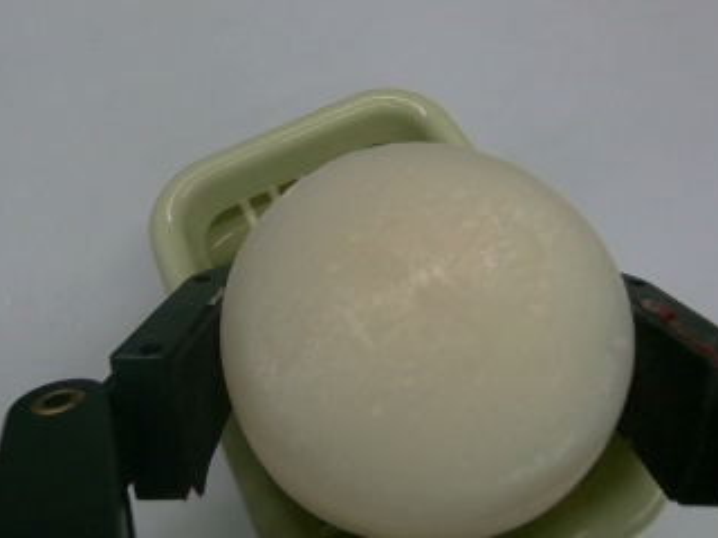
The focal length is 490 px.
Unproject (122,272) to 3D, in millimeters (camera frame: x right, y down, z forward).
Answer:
(-74, 1, 152)

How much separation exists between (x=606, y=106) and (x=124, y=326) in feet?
0.58

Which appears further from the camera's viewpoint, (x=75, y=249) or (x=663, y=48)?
(x=663, y=48)

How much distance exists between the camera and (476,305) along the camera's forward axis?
6.9 centimetres

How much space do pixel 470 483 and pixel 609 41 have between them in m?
0.18

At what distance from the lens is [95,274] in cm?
15.2

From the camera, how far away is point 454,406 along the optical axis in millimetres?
65

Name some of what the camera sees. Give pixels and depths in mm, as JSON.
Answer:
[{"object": "green soap dish", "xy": [225, 202], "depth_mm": 133}, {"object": "round cream soap", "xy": [427, 341], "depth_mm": 68}]

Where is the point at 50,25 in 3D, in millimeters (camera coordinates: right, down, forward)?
(-124, -98, 196)

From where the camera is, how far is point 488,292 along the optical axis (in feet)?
0.23

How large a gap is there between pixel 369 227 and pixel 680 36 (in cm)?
18.1

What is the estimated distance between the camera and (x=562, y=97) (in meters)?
0.17

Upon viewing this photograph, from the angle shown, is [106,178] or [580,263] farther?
[106,178]

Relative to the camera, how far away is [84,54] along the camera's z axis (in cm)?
18.9

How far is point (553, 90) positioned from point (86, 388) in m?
0.17

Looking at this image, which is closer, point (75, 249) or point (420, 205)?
point (420, 205)

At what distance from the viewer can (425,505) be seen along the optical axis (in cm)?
6.2

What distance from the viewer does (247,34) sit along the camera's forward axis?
0.623ft
